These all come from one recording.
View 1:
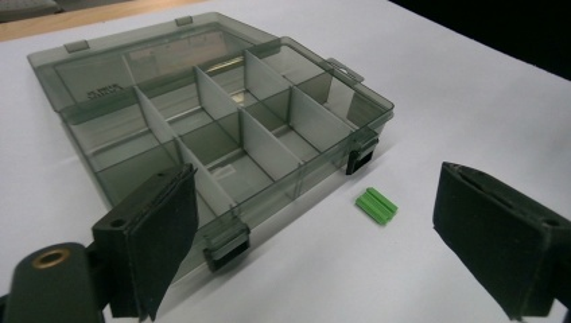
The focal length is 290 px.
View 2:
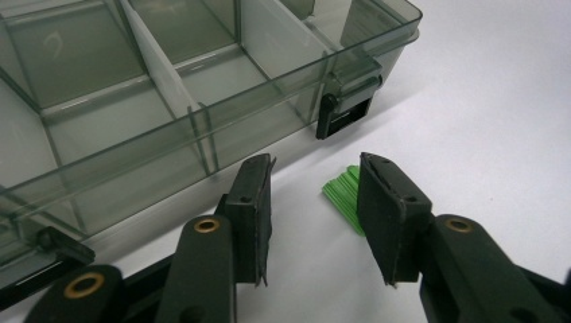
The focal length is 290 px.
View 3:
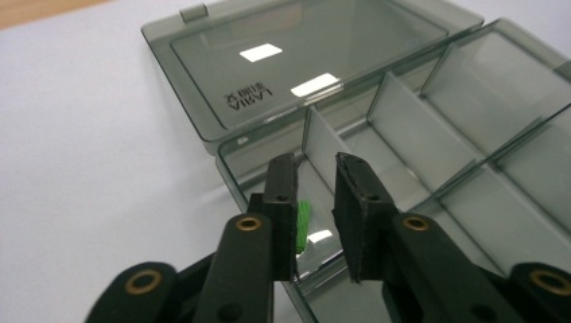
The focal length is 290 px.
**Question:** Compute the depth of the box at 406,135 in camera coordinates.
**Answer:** It's roughly 0.16m from the lens.

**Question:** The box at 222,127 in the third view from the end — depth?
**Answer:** The depth is 0.20m.

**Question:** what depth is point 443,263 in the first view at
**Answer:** Point 443,263 in the first view sits about 0.19m away.

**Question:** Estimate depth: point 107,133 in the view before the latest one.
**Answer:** Its depth is about 0.12m.

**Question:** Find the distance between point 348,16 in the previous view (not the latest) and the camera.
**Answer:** Point 348,16 in the previous view (not the latest) sits about 0.14m away.

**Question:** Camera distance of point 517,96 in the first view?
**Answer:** About 0.32m.

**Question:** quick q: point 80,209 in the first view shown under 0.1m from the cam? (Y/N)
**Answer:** N.

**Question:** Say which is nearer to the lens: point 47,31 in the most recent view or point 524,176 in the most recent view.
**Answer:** Point 524,176 in the most recent view, by the look of it.

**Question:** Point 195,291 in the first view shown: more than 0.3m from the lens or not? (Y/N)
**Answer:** N.

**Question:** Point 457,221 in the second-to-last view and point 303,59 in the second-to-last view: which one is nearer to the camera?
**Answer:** Point 457,221 in the second-to-last view is closer.

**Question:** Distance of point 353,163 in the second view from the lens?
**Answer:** 0.13m, roughly.

